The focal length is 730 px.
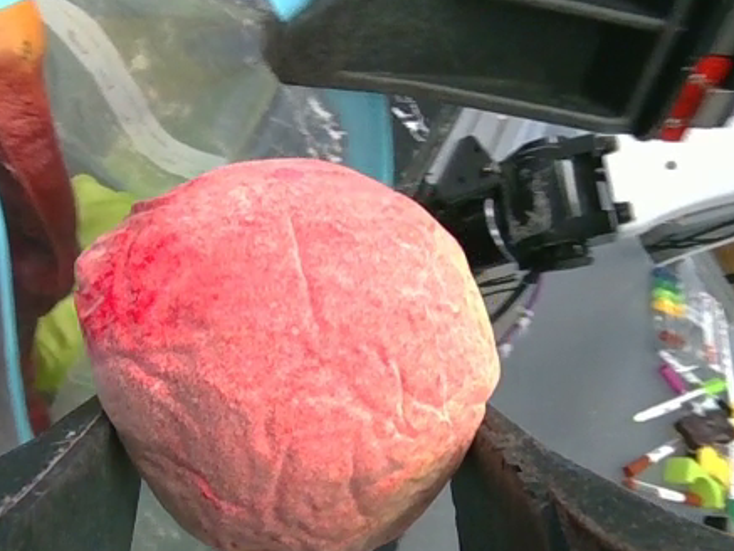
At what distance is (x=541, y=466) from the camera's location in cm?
9.9

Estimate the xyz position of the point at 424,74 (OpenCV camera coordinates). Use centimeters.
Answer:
(1.2, -4.3, 16.0)

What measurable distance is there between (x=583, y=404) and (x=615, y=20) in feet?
1.896

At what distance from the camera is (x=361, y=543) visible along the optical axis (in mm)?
112

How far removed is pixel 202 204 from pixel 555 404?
0.593 meters

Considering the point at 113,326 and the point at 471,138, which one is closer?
the point at 113,326

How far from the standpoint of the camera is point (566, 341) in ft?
2.258

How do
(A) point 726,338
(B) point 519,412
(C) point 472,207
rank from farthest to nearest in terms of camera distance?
(A) point 726,338 → (B) point 519,412 → (C) point 472,207

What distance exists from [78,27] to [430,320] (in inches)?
3.82

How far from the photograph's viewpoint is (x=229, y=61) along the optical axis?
0.509 ft

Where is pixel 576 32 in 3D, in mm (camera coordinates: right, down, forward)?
(45, -53, 164)

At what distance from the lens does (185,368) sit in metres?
0.103

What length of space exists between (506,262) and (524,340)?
0.125 m

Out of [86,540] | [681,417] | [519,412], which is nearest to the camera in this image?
[86,540]

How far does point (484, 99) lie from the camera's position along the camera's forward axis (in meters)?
0.164

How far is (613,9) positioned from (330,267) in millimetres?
92

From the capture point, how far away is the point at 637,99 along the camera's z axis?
0.546 feet

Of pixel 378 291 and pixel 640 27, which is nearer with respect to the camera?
pixel 378 291

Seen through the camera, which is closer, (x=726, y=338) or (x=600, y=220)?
(x=600, y=220)

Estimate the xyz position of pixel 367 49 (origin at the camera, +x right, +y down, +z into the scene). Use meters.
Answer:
(0.000, -0.046, 0.153)

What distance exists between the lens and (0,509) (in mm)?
78

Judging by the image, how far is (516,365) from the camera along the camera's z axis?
63.0 cm

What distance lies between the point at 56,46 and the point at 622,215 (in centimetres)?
39.7
